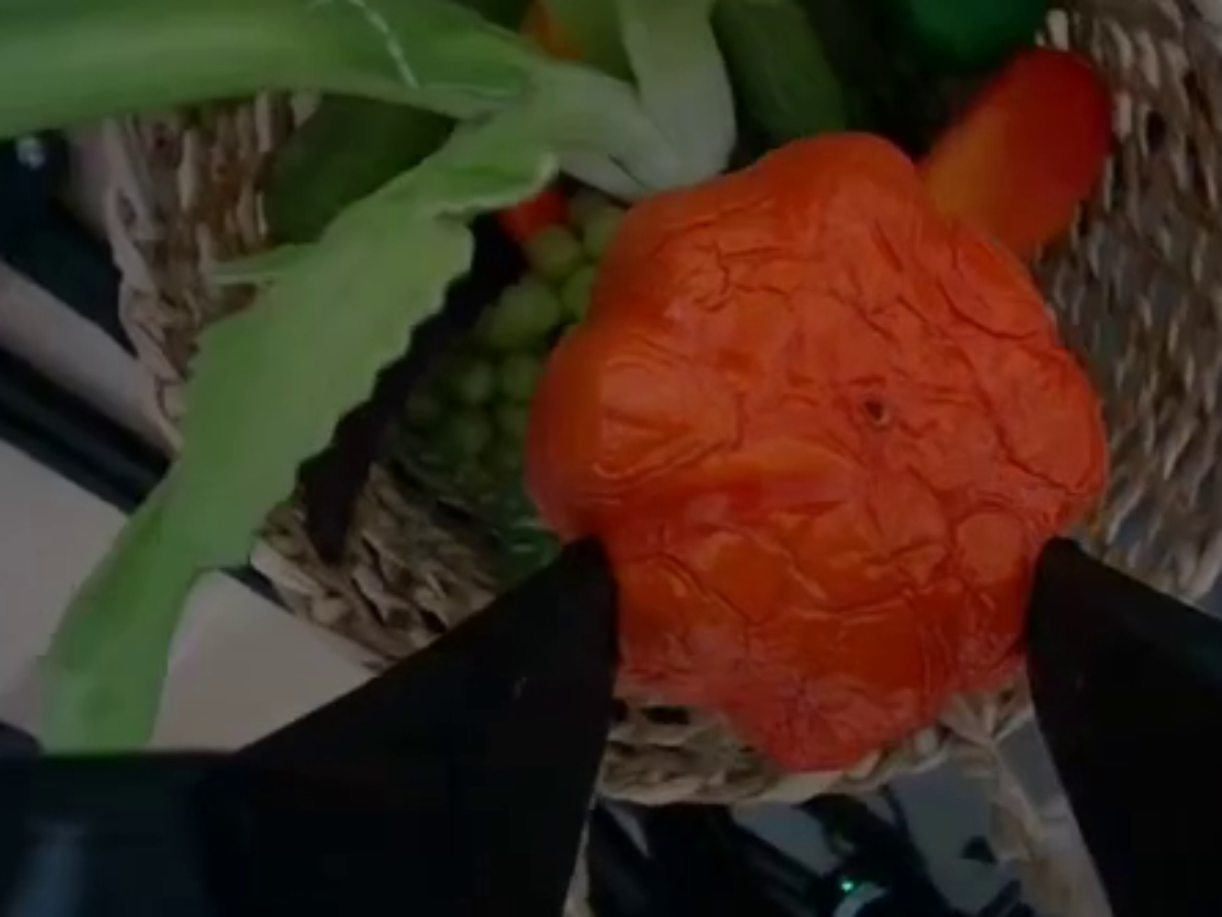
The crinkled orange toy pepper at (818, 447) has a width of six centimetres.
The distance from the camera to the crinkled orange toy pepper at (818, 447) is ten centimetres.
